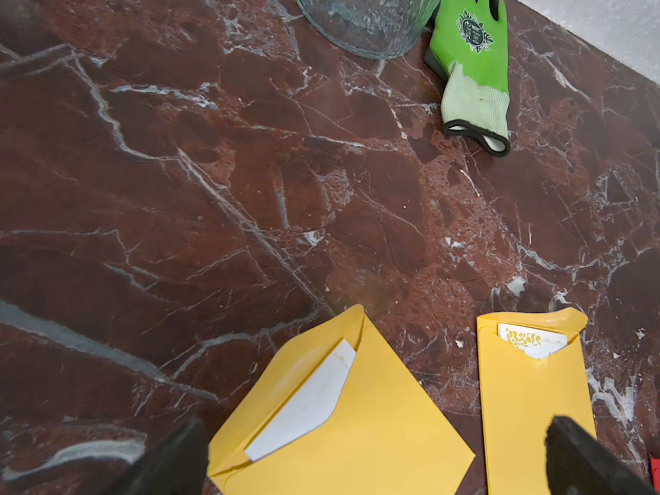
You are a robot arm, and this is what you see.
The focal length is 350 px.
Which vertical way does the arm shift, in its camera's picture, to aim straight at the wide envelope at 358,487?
Down
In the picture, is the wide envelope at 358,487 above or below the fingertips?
Below
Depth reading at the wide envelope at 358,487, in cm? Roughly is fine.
Roughly 18 cm
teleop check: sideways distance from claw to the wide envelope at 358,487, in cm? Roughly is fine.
Left 1 cm
